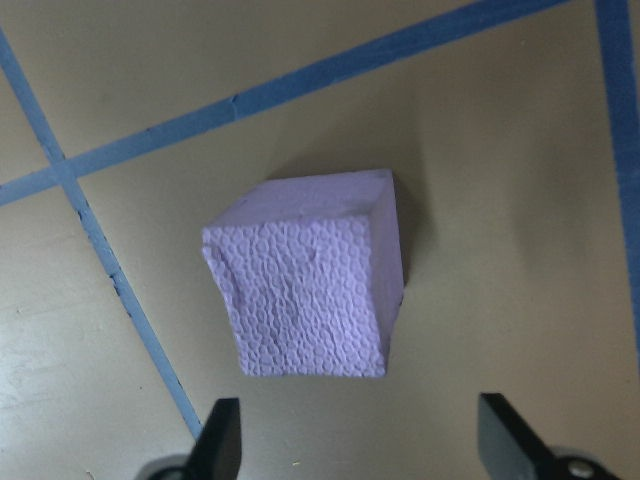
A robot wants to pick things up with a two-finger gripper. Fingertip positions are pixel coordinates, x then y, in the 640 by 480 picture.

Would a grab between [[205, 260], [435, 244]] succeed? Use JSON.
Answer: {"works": true}

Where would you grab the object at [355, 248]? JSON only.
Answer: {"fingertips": [[213, 206], [423, 306]]}

